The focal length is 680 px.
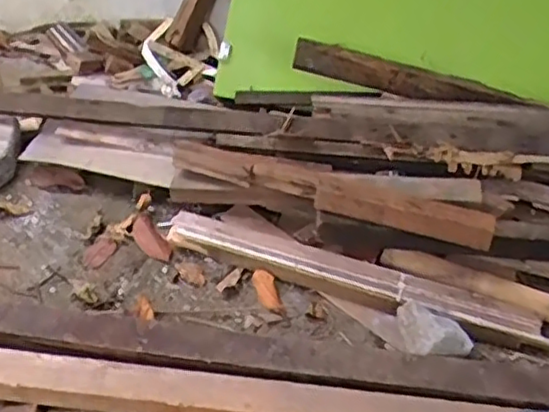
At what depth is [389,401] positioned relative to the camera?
36.66 inches

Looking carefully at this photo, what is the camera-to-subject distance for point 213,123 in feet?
4.085

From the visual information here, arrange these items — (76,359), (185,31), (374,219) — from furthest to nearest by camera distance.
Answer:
1. (185,31)
2. (374,219)
3. (76,359)

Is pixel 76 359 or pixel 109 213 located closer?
pixel 76 359

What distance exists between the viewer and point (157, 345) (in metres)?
0.974

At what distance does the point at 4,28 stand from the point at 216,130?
2.694ft

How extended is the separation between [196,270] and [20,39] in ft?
3.072

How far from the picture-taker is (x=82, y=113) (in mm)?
1291

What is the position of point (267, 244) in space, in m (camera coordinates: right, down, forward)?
(-0.012, 0.065, 1.149)

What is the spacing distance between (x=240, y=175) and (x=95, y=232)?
28.6 centimetres

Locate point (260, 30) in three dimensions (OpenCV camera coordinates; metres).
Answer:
(-0.030, -0.371, 1.429)

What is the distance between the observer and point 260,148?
4.125 ft

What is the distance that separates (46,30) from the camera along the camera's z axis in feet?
5.580

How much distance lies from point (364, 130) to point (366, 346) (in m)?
0.385

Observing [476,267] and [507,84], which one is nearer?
[476,267]

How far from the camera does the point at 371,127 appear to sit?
1211mm

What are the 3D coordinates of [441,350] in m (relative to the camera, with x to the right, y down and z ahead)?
(0.243, 0.210, 1.000)

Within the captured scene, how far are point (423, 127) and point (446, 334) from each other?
0.387 meters

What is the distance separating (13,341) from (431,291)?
0.655 metres

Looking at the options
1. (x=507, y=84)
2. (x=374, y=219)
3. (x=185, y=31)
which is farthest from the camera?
(x=507, y=84)

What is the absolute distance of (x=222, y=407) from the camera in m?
0.912

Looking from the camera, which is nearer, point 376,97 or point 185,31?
point 376,97

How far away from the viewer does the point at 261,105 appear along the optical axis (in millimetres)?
1380
